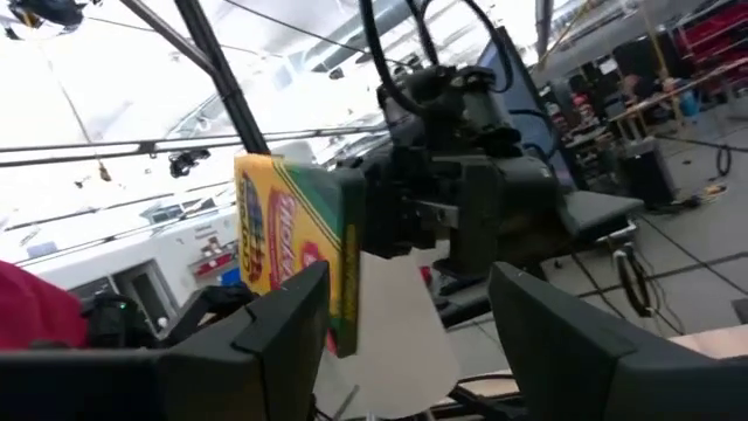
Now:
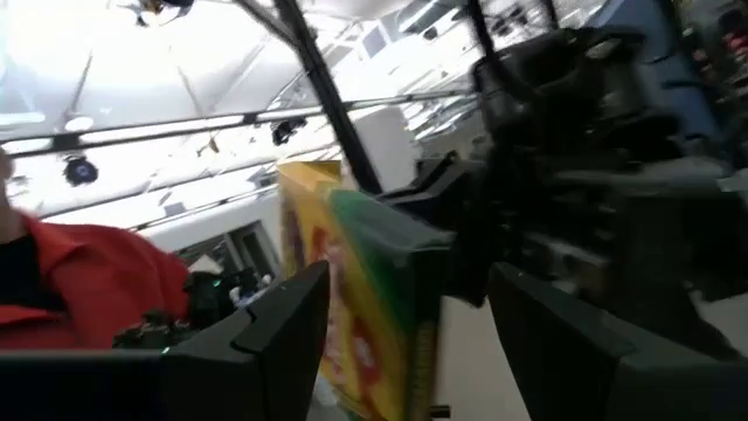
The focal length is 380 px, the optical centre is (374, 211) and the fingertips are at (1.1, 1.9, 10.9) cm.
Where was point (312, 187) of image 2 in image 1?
[266, 161]
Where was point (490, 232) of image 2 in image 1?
[394, 203]
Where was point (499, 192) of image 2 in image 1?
[399, 175]
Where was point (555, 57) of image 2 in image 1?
[431, 85]
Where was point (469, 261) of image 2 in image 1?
[377, 222]
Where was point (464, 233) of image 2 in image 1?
[373, 203]
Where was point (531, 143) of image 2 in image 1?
[419, 143]
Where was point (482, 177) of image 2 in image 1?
[387, 166]
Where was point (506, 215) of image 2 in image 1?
[404, 191]
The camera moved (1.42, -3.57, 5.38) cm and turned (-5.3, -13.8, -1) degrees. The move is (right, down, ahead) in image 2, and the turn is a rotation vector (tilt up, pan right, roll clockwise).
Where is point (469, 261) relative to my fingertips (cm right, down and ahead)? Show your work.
Same point in image 1: (377, 222)
Lens distortion: small
With the camera's turn undone = (377, 222) rotated by (5.3, 13.8, 1) degrees = (471, 187)
Shift in y = 187 - 261 = -74 px
Pixels from centre = 187 - 211 = -24 px
Depth = (focal length * move down - pixels from centre * move ahead) / shift = (380 * (-3.57) - (-24) * 5.38) / (-74) = (-1356.6 - (-129.12)) / (-74) = -1227.48 / (-74) = 16.6 cm
Right of the camera = (x - centre x) * depth / focal length = (469 - 374) * 16.6 / 380 = 4.2 cm
Down from the camera = (y - centre y) * depth / focal length = (261 - 211) * 16.6 / 380 = 2.2 cm
From the fingertips = (right, down, depth) - fingertips = (4.2, 2.2, 16.6) - (1.1, 1.9, 10.9) = (3.1, 0.3, 5.7) cm
Between the fingers? no
